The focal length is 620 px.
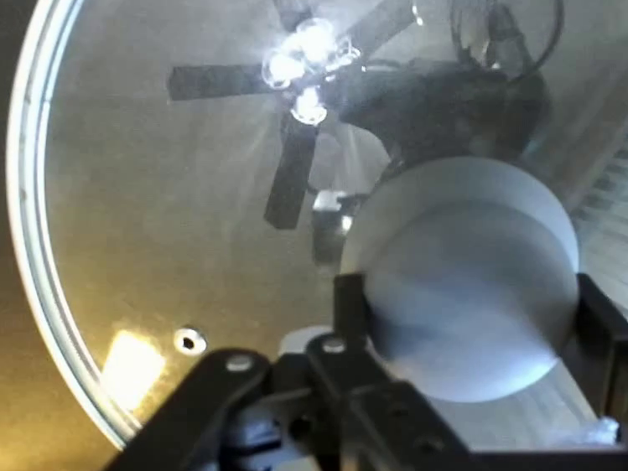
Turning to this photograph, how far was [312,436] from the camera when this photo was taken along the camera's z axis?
0.118 m

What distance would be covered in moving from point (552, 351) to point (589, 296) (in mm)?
16

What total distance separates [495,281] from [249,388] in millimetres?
68

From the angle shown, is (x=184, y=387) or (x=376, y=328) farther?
(x=376, y=328)

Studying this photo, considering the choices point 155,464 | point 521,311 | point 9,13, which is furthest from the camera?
point 9,13

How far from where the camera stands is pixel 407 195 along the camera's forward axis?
0.523ft

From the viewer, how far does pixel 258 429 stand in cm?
11.3

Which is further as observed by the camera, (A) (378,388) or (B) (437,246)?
(B) (437,246)

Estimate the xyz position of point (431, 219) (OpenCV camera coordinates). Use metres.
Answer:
(0.029, -0.004, 0.150)

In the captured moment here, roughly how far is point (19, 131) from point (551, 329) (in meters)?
0.166

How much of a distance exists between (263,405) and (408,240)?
2.28 inches

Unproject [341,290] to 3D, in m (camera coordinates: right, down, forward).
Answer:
(0.007, 0.014, 0.151)

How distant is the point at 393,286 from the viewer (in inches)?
5.91

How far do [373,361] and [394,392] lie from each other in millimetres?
19

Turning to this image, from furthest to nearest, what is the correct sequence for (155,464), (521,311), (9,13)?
(9,13) → (521,311) → (155,464)

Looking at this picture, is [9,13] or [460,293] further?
[9,13]

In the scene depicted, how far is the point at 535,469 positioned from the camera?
0.089 m

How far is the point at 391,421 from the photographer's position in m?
0.092

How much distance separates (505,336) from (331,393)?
5.9 centimetres

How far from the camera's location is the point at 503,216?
0.484 ft

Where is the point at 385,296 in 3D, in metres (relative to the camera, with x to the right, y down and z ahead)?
(0.018, 0.015, 0.151)

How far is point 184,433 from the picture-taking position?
0.097 meters

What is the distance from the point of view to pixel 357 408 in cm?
9.6
